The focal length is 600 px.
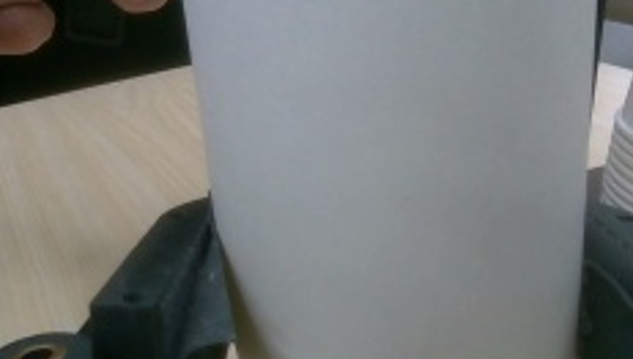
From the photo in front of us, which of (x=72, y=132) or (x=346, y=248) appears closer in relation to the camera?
(x=346, y=248)

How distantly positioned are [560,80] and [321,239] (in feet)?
0.107

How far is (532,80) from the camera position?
0.065 meters

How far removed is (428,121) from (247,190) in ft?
0.078

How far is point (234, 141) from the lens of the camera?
0.072 metres

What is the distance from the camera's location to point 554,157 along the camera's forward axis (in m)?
0.069

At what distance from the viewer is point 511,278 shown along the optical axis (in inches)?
2.74

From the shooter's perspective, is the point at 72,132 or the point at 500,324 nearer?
the point at 500,324

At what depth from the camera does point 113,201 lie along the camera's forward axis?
0.335 metres

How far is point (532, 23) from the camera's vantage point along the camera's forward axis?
0.208ft

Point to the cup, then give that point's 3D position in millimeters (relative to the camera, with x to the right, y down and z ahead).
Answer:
(390, 146), at (8, -3, 64)

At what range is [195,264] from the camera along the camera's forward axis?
0.254 feet

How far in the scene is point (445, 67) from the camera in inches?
2.43

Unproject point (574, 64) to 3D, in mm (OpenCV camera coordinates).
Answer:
(30, -13, 68)

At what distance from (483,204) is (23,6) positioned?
0.583 ft

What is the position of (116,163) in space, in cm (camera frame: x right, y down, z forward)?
(-12.5, -1.0, 37.9)
